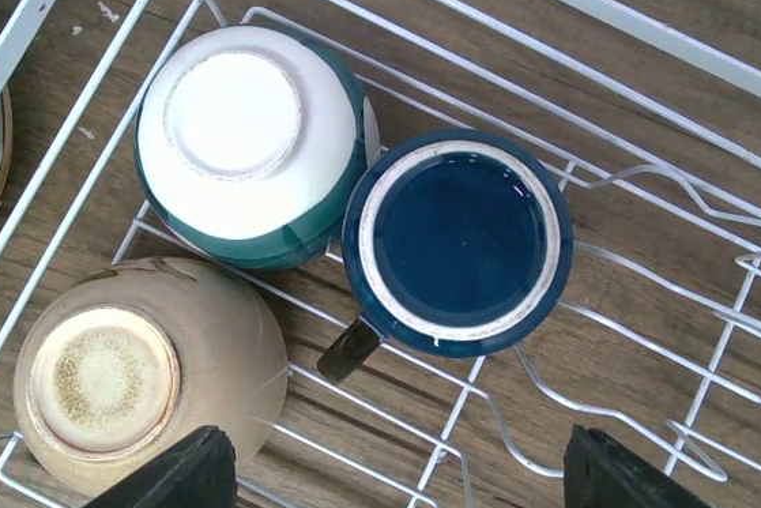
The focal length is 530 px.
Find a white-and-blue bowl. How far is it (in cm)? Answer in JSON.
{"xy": [238, 139], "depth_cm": 21.2}
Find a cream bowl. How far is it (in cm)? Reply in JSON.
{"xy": [136, 371], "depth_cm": 20.3}
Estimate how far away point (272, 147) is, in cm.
21.2
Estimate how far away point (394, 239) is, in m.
0.181
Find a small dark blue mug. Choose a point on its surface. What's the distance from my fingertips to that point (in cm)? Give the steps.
Where the fingertips would meet: at (400, 460), depth ≈ 9.5 cm
Small dark blue mug: at (456, 241), depth ≈ 18.1 cm
Ahead = object depth - fingertip depth = 18.1 - 9.5 = 8.6 cm
Right of the fingertips ≈ 2.0 cm
Down from the fingertips ≈ -4.3 cm
Distance = √(ahead² + right² + down²) = √(8.6² + 2.0² + (-4.3)²) = 9.8 cm
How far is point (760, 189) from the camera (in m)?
0.306
